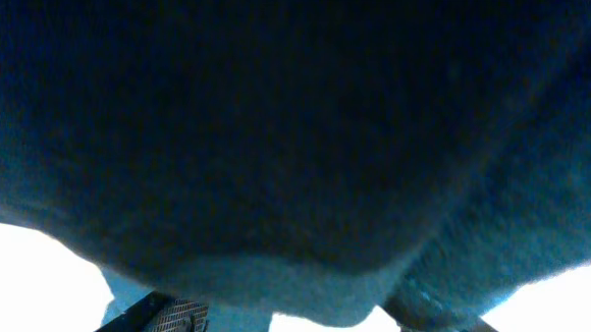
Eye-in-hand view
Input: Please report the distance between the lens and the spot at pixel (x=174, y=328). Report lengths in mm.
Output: 76 mm
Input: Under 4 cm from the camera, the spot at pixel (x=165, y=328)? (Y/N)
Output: N
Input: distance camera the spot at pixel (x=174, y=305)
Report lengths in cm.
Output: 7 cm
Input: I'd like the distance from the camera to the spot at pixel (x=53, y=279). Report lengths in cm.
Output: 25 cm
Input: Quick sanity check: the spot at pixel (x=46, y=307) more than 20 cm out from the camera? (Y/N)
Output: Y
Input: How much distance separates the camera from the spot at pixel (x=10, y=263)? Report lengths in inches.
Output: 10 in
